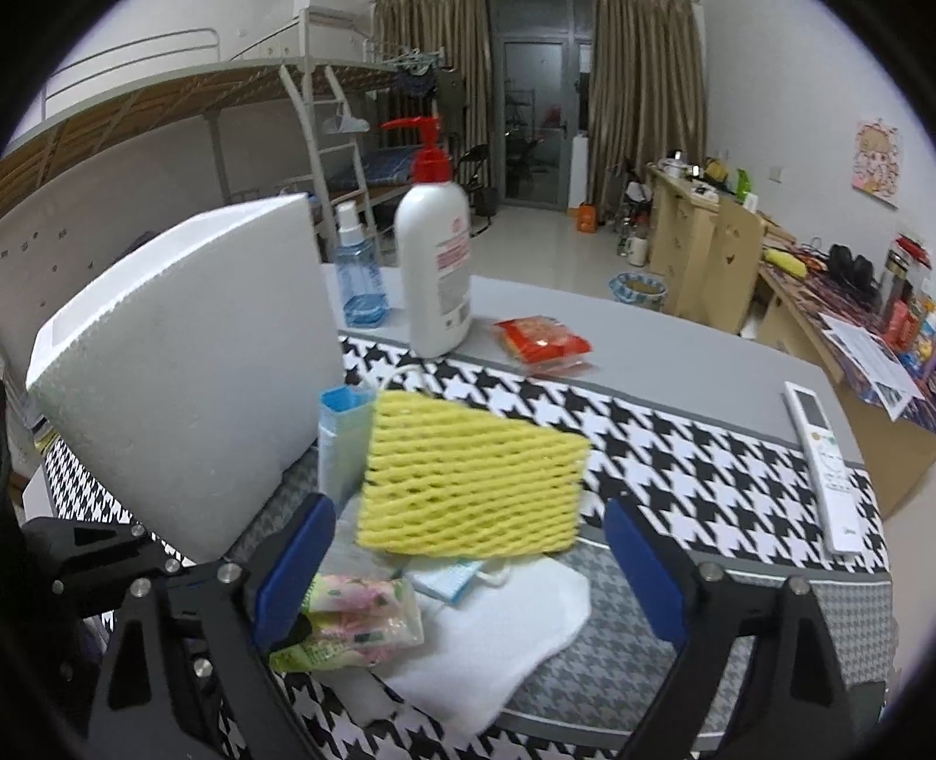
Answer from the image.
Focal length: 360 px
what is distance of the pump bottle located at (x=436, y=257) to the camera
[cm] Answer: I'd say 24.8 cm.
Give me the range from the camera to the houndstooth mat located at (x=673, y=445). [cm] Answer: Maybe 23.4 cm.
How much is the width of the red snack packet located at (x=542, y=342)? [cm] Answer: The red snack packet located at (x=542, y=342): about 6.9 cm.
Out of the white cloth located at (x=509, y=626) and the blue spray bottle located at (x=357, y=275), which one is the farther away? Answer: It would be the blue spray bottle.
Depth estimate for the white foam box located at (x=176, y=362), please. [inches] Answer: It's 4.8 in away.
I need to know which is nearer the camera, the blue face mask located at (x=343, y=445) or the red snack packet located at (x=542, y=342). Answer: The blue face mask is in front.
